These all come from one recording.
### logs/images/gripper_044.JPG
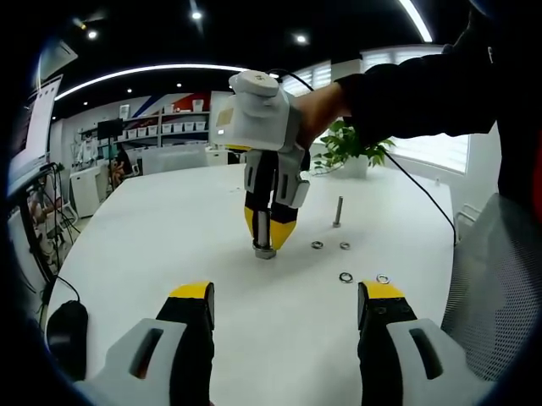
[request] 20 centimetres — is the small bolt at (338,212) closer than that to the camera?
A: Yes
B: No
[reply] B
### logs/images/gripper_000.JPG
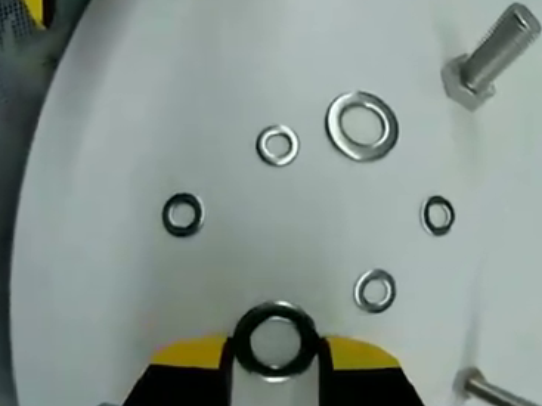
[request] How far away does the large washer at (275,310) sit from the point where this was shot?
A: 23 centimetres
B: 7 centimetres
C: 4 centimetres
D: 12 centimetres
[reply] D
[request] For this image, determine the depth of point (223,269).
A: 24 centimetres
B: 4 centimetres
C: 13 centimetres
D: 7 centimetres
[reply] C
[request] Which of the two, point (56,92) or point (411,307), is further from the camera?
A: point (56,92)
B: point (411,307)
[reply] A
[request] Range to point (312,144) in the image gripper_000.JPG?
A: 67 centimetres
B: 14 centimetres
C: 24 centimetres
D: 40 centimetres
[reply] B
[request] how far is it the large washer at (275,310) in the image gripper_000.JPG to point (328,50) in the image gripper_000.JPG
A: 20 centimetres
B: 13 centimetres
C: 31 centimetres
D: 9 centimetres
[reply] B
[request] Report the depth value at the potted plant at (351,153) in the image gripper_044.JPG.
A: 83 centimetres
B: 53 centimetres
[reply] A
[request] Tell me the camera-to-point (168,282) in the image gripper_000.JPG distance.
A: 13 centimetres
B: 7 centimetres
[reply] A
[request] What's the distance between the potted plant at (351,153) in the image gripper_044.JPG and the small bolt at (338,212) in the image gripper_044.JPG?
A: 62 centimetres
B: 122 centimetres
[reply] A
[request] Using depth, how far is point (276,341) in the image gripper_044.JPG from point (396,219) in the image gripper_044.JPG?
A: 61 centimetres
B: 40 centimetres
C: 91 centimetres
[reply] B
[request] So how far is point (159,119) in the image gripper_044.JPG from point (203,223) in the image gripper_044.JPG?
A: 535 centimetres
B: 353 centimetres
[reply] A
